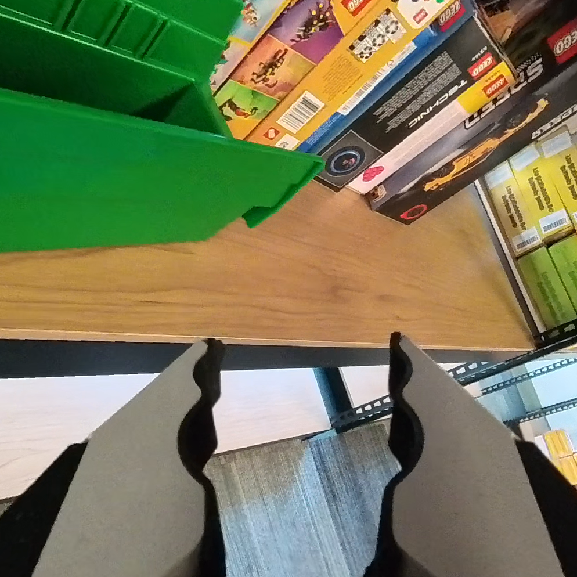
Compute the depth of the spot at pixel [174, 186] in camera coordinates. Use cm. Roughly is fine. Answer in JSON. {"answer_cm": 23}
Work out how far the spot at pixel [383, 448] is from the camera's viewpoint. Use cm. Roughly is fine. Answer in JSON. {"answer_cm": 159}
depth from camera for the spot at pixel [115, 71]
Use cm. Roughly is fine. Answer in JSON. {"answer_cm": 29}
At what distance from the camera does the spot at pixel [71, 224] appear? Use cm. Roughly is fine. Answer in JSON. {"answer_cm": 23}
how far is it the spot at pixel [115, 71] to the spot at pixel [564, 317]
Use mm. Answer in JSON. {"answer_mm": 1161}
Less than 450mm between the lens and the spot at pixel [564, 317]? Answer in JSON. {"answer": false}
